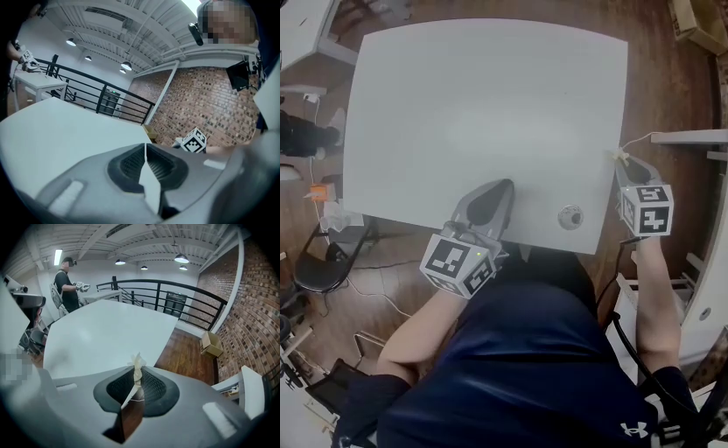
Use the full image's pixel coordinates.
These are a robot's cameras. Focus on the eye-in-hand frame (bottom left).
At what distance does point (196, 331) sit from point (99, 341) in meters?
1.813

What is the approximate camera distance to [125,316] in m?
0.319

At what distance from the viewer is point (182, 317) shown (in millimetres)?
4321

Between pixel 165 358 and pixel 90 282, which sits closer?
pixel 165 358

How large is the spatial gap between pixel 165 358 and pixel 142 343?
86.3cm

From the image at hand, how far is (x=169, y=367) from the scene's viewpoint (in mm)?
801

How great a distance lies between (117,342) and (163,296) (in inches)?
210.01

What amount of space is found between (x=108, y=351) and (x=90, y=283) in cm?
460.8

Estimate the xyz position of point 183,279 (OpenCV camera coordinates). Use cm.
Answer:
(273.3, -339.1, 293.5)

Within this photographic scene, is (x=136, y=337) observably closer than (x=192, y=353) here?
Yes

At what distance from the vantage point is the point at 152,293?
4.284m

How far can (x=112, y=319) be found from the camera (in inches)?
11.96

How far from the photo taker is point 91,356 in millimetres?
156

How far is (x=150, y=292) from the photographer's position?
167.46 inches

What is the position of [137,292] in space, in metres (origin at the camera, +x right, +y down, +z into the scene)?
(-0.153, -3.264, 4.646)

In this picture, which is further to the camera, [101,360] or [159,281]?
[159,281]

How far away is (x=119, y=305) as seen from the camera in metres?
0.449
